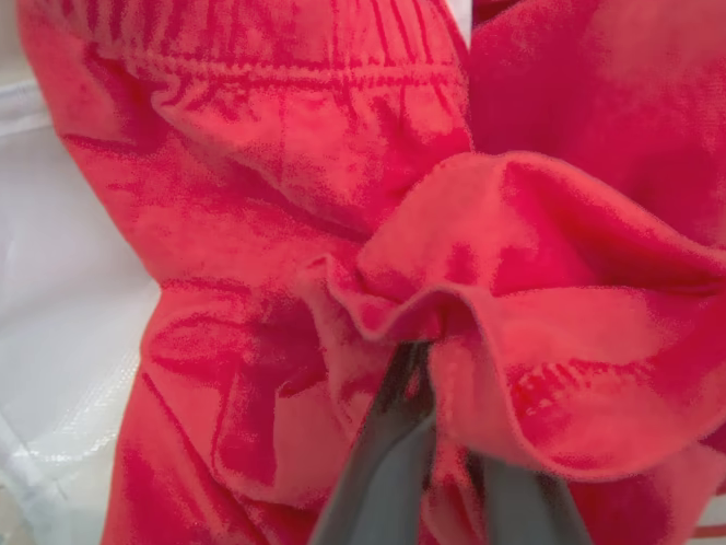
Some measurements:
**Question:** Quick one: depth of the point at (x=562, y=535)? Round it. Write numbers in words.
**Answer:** six centimetres

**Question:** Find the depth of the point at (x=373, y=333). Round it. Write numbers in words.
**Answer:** nine centimetres

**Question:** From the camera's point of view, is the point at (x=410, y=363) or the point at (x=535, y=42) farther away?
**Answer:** the point at (x=535, y=42)

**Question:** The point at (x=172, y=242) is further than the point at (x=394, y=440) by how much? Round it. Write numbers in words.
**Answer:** six centimetres

